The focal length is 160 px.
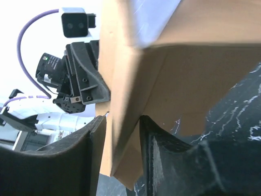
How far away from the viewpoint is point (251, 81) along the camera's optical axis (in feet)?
0.994

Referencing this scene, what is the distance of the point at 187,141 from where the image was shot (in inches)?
15.18

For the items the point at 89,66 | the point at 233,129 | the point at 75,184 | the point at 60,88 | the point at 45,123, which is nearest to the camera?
the point at 75,184

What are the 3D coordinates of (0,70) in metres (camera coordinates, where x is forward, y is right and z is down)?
(0.735, -0.602, -0.133)

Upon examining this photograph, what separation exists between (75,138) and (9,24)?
781 mm

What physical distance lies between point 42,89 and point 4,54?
0.522 metres

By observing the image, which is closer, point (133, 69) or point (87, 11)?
point (133, 69)

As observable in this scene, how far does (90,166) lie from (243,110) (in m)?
0.312

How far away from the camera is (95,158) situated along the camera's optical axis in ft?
0.354

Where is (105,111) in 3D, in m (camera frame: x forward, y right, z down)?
(0.243, -0.038, 0.018)

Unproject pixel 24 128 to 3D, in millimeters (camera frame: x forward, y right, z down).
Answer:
(494, -332, 88)

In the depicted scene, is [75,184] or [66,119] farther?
[66,119]

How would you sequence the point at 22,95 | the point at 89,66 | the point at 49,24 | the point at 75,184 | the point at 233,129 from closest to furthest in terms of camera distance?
the point at 75,184
the point at 89,66
the point at 233,129
the point at 22,95
the point at 49,24

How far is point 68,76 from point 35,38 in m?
0.503

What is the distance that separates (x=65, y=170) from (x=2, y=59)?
87.0cm

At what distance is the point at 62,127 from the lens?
0.526 m

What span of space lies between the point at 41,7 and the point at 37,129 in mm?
469

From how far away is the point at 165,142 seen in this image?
7.9 cm

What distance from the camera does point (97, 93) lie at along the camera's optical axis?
237 mm

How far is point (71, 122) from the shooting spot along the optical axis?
1.750 feet

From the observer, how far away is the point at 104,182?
69.2cm

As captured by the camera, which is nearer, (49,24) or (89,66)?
(89,66)

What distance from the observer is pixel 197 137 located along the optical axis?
36.4 cm
